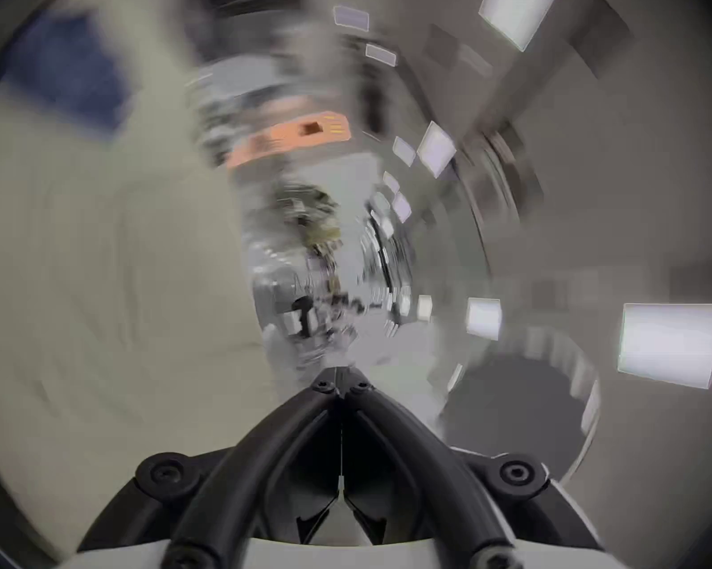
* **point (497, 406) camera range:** 105.3 centimeters
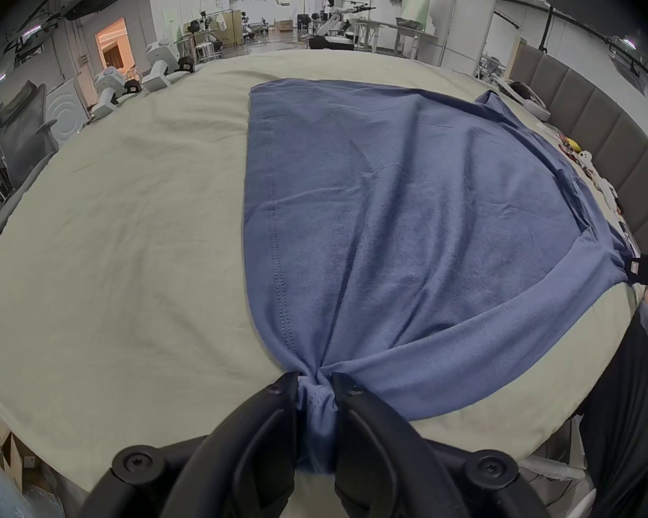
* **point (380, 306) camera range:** 15.2 centimeters
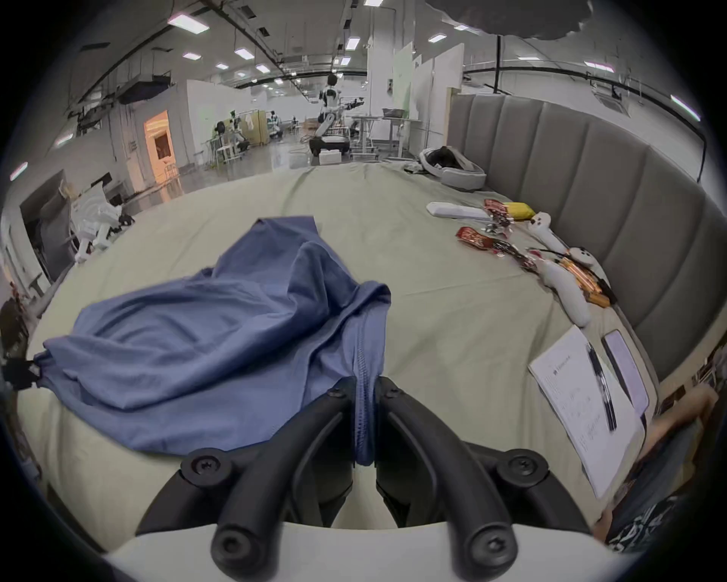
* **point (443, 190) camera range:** 54.4 centimeters
